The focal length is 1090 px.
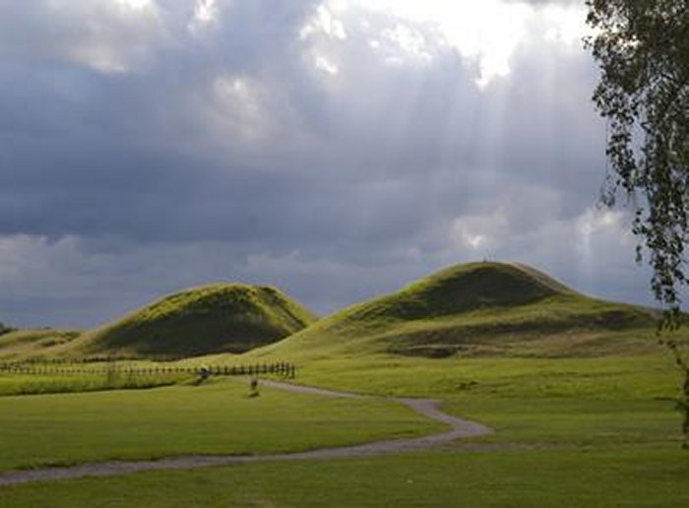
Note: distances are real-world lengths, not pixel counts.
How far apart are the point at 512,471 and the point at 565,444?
13.7 meters

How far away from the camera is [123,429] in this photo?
213 ft

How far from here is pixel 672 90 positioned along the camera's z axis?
37.3m

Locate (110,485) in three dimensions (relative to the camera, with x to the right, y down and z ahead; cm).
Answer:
(-822, 815, 3841)

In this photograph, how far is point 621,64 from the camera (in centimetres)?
3866

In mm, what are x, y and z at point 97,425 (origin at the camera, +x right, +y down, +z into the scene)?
(-15501, 10798, 68688)

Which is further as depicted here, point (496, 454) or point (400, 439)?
point (400, 439)

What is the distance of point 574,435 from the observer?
6012 centimetres

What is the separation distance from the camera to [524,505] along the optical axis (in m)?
33.4

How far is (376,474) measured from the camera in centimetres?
4203

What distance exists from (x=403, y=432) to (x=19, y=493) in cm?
3093

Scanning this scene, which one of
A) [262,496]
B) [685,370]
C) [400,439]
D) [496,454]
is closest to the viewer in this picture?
[262,496]

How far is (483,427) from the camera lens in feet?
224

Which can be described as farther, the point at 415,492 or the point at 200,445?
the point at 200,445

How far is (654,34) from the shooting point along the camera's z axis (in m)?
37.2

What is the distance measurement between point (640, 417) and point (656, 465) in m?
32.0

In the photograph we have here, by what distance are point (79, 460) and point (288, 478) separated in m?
12.0

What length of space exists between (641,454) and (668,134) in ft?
55.4

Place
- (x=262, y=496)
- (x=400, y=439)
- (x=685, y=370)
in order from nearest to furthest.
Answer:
1. (x=262, y=496)
2. (x=685, y=370)
3. (x=400, y=439)

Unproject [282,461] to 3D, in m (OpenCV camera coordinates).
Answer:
(-2.67, 8.98, 47.38)

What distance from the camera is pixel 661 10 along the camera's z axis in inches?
1460

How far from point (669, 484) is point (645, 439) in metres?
20.2

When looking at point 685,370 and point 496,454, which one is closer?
point 685,370
